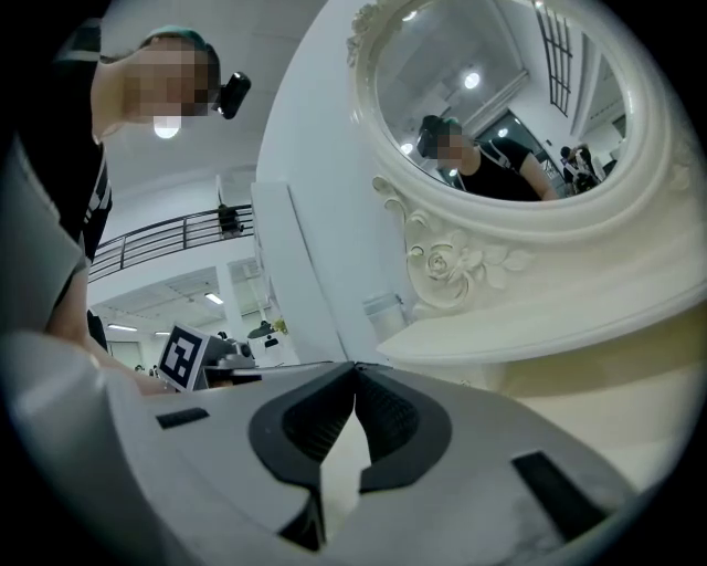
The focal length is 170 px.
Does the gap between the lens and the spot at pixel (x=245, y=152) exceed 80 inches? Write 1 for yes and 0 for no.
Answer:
1
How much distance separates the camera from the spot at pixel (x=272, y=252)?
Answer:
34.1 inches
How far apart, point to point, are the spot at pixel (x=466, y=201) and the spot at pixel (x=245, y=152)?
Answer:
206.0 inches
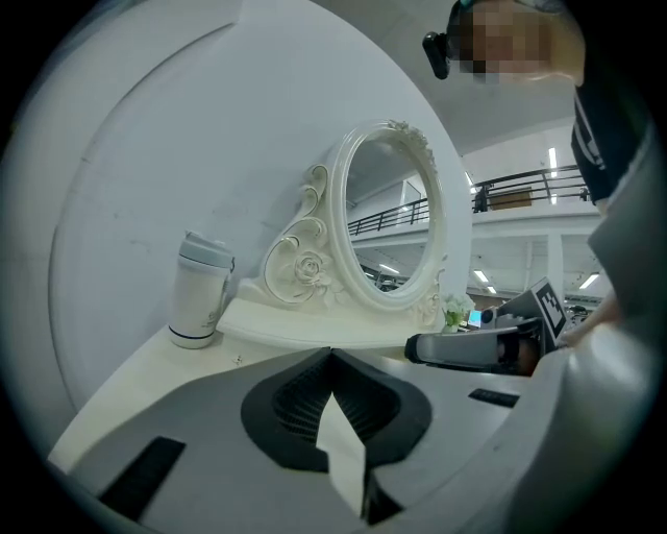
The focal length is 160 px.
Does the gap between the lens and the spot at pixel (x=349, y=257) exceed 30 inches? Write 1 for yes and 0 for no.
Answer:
0
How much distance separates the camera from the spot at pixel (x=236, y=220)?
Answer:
11.9 inches
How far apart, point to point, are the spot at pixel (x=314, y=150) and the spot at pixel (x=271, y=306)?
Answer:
16.2 inches
